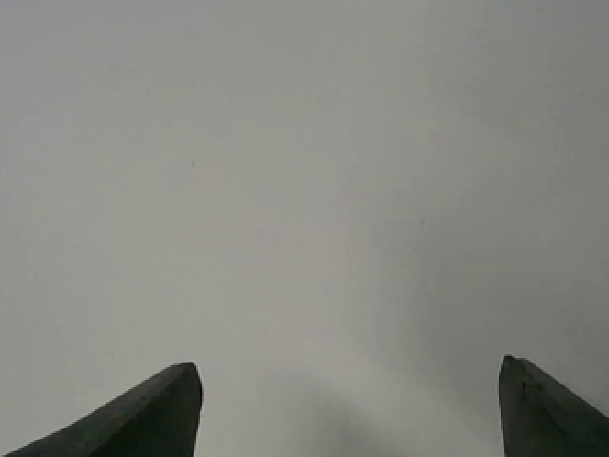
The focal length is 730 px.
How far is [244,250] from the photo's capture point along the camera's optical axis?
0.789ft

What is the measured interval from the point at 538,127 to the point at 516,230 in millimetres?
26

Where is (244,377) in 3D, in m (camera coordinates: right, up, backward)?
(-0.019, -0.048, -0.233)

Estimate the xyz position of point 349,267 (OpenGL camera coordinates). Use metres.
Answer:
(0.013, -0.011, -0.210)

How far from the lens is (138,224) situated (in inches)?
11.12

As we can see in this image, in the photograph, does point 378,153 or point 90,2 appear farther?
point 90,2

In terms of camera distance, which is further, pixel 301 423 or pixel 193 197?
pixel 193 197

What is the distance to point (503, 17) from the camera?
0.187 m

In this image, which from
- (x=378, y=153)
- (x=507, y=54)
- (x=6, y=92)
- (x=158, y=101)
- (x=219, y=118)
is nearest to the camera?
(x=507, y=54)

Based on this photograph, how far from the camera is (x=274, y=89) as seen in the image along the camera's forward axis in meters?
0.241

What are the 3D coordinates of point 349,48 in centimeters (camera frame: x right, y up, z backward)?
(1.4, 5.4, -22.1)

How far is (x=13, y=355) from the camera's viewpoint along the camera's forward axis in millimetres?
336

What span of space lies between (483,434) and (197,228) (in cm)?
12.8

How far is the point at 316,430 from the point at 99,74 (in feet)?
0.602

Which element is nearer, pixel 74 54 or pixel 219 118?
pixel 219 118

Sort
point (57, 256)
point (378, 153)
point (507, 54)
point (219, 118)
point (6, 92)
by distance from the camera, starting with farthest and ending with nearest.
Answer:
point (6, 92) → point (57, 256) → point (219, 118) → point (378, 153) → point (507, 54)

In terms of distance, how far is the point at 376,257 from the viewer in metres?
0.203

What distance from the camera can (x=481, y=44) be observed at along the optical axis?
19.0 centimetres

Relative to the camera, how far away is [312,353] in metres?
0.215

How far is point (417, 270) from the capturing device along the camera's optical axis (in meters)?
0.193

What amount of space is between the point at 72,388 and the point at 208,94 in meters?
0.132

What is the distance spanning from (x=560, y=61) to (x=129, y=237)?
176 mm
